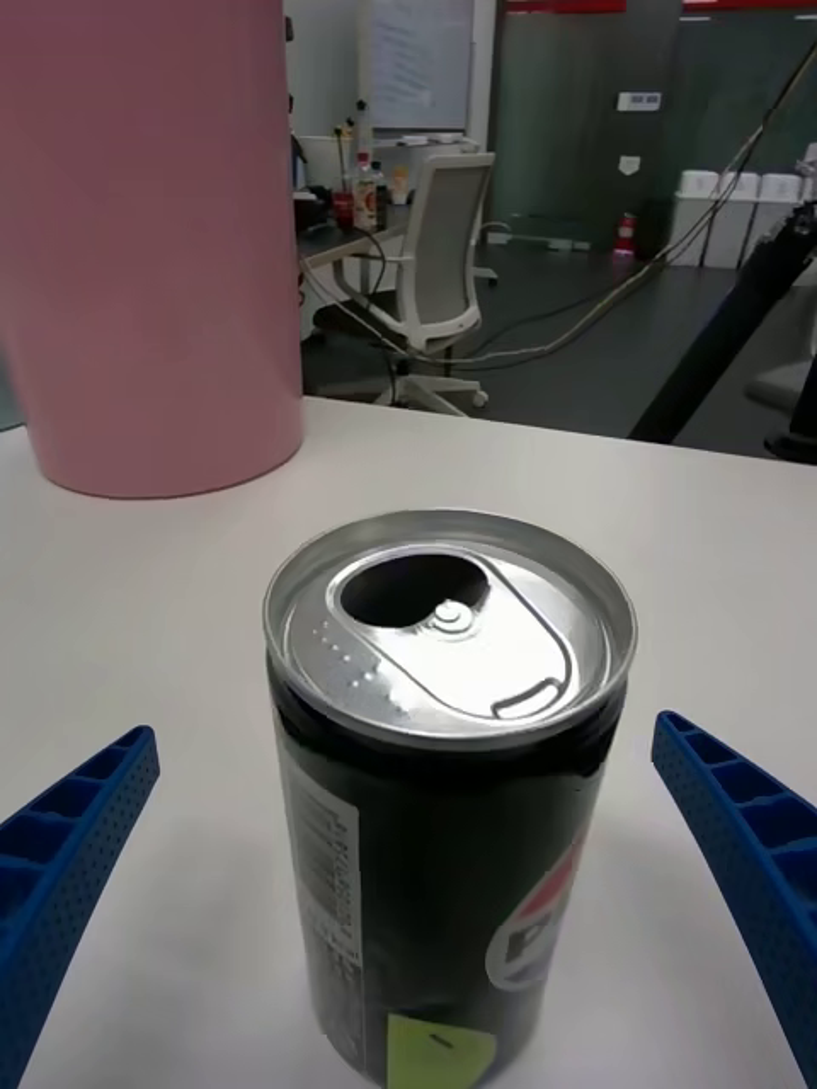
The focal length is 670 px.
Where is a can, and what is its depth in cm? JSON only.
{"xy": [446, 732], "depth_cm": 7.6}
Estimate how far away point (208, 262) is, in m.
0.29
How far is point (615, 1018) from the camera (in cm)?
14.2
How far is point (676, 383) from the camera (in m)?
0.63
